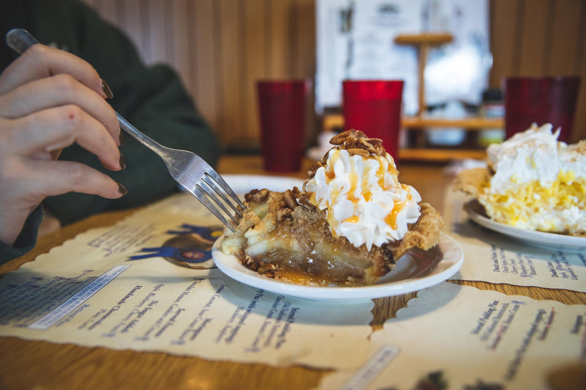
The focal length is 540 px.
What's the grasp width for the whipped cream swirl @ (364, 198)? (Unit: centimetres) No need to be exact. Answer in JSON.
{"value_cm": 7}
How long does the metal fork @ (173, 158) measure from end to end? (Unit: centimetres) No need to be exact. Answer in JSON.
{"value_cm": 21}
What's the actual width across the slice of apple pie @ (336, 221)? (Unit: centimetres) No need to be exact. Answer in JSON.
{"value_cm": 10}
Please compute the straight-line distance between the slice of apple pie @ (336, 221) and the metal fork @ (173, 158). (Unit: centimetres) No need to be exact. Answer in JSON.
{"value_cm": 12}
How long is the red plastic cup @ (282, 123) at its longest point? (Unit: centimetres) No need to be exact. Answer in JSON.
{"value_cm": 11}
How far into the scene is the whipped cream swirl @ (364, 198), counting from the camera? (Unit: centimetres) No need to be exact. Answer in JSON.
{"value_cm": 34}
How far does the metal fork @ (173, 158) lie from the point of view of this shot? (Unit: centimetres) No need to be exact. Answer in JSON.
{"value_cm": 37}
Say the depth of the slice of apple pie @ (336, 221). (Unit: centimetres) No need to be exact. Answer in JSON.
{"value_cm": 34}
